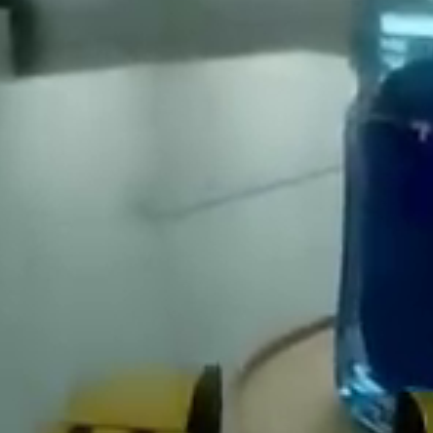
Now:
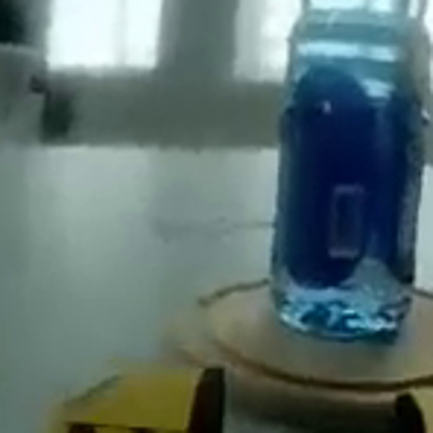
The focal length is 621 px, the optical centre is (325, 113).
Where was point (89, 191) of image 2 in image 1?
[70, 137]
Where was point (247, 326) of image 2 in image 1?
[303, 427]
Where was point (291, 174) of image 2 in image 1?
[369, 229]
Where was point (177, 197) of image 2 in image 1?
[161, 141]
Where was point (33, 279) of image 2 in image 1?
out of view
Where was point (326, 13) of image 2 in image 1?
out of view
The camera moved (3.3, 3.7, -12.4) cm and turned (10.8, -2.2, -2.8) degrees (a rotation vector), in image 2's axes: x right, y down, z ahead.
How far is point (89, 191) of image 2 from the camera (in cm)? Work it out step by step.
In image 1: (70, 137)
Lens distortion: too large to triangulate
Depth by eye ~ 73.5 cm
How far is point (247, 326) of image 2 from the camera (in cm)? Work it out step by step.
In image 1: (303, 427)
Lens distortion: too large to triangulate
Depth by eye ~ 29.6 cm
